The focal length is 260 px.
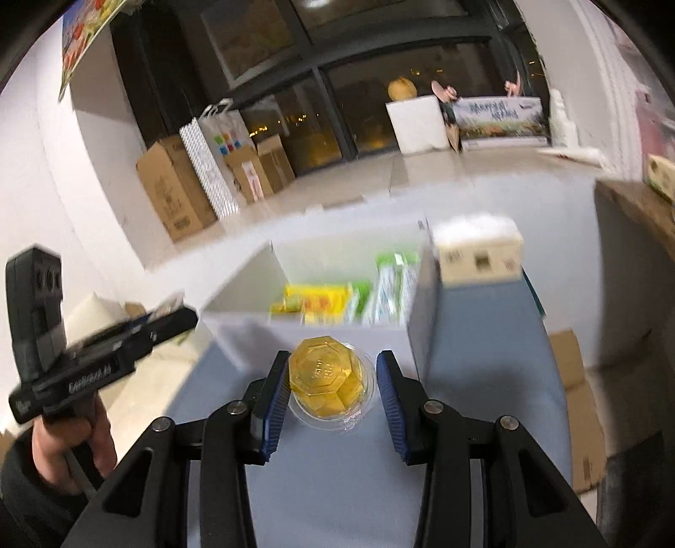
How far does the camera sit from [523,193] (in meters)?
0.370

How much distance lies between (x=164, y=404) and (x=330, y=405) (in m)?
0.948

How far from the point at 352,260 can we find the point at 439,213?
20.0 cm

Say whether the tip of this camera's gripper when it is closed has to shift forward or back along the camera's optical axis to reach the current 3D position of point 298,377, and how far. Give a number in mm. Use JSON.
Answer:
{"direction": "back", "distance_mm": 20}

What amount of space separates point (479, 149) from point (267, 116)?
83.5cm

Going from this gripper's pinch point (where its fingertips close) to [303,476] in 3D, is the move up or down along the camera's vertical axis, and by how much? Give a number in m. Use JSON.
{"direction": "down", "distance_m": 0.156}

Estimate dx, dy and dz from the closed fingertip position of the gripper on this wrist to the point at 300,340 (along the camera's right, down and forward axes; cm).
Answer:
(-3.4, 1.2, 12.8)

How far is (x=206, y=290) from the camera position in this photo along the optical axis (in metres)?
0.764

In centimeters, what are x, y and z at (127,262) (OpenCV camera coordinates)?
(-84.2, -11.9, 81.7)

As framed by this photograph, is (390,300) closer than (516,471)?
No

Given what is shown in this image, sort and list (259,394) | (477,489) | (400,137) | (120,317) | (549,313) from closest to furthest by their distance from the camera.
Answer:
(259,394) < (477,489) < (549,313) < (400,137) < (120,317)

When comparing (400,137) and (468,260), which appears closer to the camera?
(468,260)

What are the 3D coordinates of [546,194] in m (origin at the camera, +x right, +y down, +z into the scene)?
(0.417, -0.190, 0.351)

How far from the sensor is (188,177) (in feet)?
2.512

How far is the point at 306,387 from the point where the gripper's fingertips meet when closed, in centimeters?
2.7

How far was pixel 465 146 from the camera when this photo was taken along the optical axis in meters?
0.584

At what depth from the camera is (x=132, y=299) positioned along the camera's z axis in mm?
989

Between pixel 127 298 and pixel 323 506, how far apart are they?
1316mm

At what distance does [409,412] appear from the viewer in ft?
0.244

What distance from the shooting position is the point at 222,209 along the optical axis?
2.864 feet

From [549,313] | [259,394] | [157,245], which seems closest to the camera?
[259,394]

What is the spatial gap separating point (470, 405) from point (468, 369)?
4.6 cm

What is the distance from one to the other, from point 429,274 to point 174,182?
0.900 meters

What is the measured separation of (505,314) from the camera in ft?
0.965

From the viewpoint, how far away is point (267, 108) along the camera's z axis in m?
0.867

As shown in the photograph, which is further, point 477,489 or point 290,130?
point 290,130

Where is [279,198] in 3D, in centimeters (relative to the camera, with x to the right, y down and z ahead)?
(-16.6, -28.9, 75.7)
